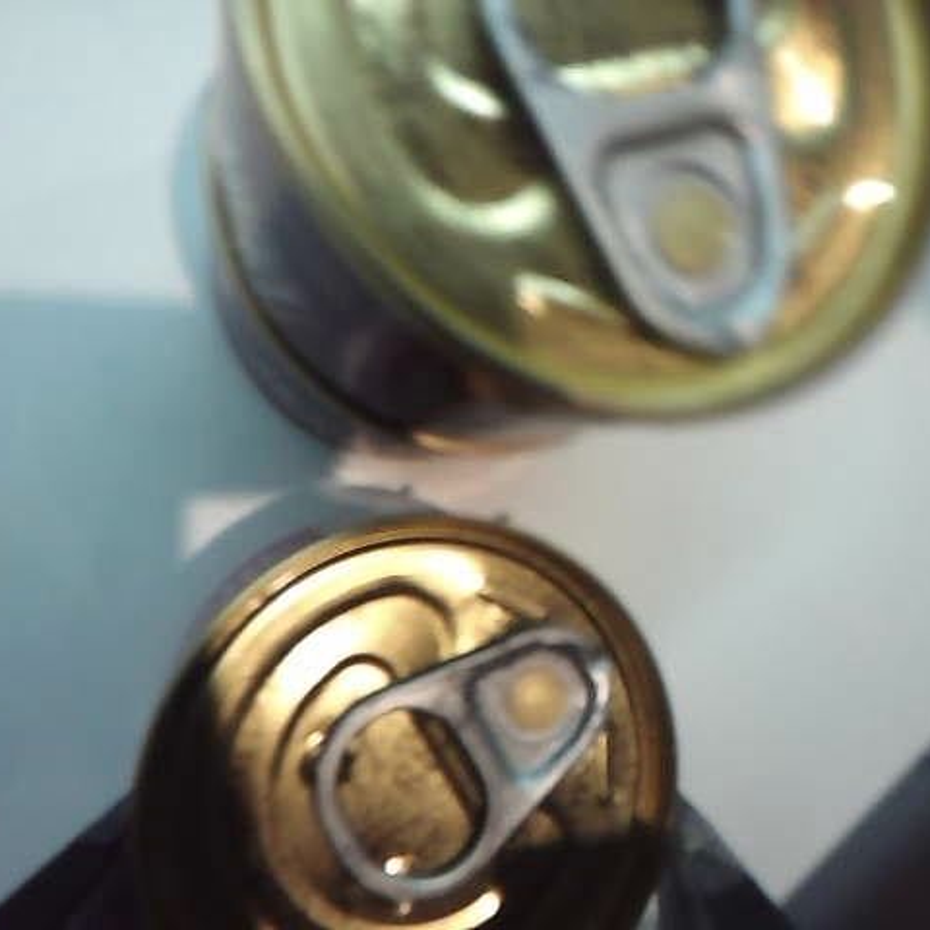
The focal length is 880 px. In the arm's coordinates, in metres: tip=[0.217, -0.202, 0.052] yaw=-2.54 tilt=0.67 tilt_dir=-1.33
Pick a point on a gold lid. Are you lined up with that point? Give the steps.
Gold lid: at (378, 609)
Where the gripper would land if lowered straight down: (405, 819)
Error right in the image ≈ -0.007 m
Error up in the image ≈ 0.023 m
Image right, in the arm's axes = (cos(yaw), sin(yaw)) = (cos(-2.54), sin(-2.54)) = (-0.824, -0.566)
Image up, in the arm's axes = (-sin(yaw), cos(yaw)) = (0.566, -0.824)
Move = error right * image right + error up * image up = -0.007 * (-0.824, -0.566) + 0.023 * (0.566, -0.824) = (0.019, -0.015) m
Target = tip + move = (0.217, -0.202) + (0.019, -0.015) = (0.236, -0.217) m
Distance to move = sqrt(0.019^2 + (-0.015)^2) = 0.024 m
Lined up (within 0.02 m)? 0.024 >= 0.02, so no
